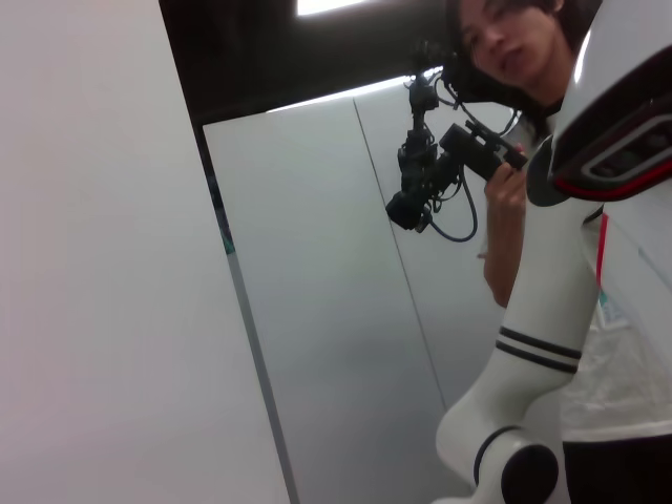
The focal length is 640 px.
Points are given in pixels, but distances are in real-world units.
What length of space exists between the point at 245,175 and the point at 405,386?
61.8 cm

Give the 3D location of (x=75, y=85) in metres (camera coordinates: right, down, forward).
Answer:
(-0.359, -0.240, 0.914)

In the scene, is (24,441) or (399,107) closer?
(24,441)

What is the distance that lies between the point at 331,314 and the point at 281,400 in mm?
220

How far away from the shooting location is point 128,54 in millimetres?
940

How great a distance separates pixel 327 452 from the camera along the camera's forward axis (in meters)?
1.395

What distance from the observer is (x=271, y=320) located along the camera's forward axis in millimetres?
1439

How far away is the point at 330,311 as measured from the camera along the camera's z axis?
1.460 meters

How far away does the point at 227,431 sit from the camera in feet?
2.878

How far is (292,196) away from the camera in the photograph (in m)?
1.519

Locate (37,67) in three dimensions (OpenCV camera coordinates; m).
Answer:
(-0.411, -0.264, 0.910)

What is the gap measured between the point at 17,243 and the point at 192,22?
10.478 feet

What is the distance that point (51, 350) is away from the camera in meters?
0.838

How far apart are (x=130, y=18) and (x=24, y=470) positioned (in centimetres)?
64.3

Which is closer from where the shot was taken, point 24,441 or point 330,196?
point 24,441

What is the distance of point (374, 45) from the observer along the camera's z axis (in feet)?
12.966

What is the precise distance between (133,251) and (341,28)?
3360 mm

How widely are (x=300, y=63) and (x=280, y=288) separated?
265.3cm

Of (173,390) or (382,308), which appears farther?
(382,308)

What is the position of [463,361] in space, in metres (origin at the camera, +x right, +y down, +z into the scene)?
(0.312, 0.248, 1.488)

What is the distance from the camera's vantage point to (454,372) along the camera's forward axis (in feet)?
4.858
